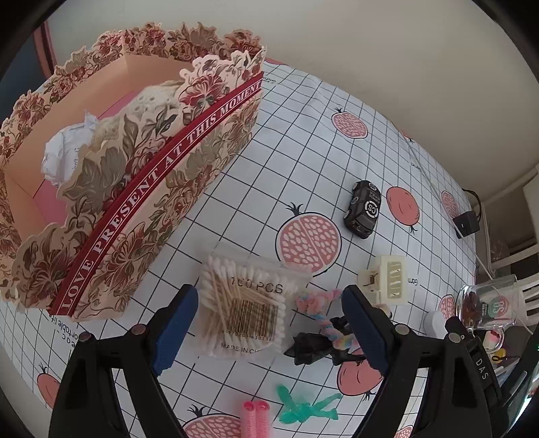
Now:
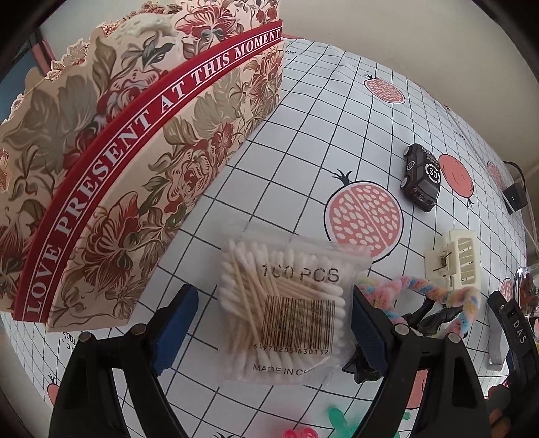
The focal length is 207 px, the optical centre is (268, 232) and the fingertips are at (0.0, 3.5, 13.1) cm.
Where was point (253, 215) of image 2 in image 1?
[222, 236]
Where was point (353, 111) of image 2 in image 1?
[315, 147]
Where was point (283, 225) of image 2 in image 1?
[244, 246]
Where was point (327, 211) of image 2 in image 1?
[278, 236]
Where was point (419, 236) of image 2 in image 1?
[355, 258]
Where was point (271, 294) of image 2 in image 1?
[235, 297]
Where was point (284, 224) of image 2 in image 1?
[245, 245]
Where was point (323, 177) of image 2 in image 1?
[278, 208]
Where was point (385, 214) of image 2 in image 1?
[325, 240]
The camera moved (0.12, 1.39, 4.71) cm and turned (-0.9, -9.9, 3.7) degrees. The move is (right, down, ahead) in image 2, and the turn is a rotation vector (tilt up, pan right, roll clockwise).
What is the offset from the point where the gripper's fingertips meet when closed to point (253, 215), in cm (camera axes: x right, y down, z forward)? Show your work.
Match in image 1: (222, 236)
Lens distortion: small
Corrected for the turn = (222, 236) rotated by (0.9, 9.9, -3.7) degrees = (259, 234)
Shift in y = 234 - 215 = 19 px
Pixels from centre = 234 - 232 = 2 px
Depth = (focal length * move down - pixels from centre * move ahead) / shift = (207 * 1.39 - 2 * 4.71) / 19 = (287.73 - 9.42) / 19 = 278.31 / 19 = 14.6 cm
Right of the camera = (x - centre x) * depth / focal length = (253 - 268) * 14.6 / 207 = -1.1 cm
Down from the camera = (y - centre y) * depth / focal length = (215 - 232) * 14.6 / 207 = -1.2 cm
From the fingertips = (right, down, depth) - fingertips = (-1.1, -1.2, 14.6) - (0.0, 3.5, 13.1) = (-1.1, -4.7, 1.5) cm
Would the fingertips close on that exact spot? no
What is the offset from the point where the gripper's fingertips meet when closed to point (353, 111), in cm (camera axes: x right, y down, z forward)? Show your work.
Match in image 1: (315, 147)
Lens distortion: too large to triangulate
Depth: about 17.9 cm
Right of the camera: about 9.1 cm
Down from the camera: about -12.8 cm
From the fingertips = (right, down, depth) - fingertips = (9.1, -12.8, 17.9) - (0.0, 3.5, 13.1) = (9.1, -16.3, 4.8) cm
Would the fingertips close on that exact spot? no
